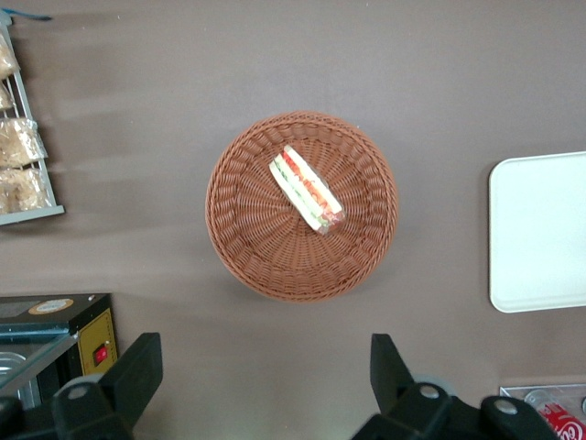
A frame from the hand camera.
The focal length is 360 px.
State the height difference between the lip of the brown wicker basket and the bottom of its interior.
4.6 centimeters
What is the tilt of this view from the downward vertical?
9 deg
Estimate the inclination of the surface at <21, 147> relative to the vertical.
82 deg
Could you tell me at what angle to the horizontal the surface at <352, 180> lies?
2 deg
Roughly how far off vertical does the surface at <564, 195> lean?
90 deg
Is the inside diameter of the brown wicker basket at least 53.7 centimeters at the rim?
No
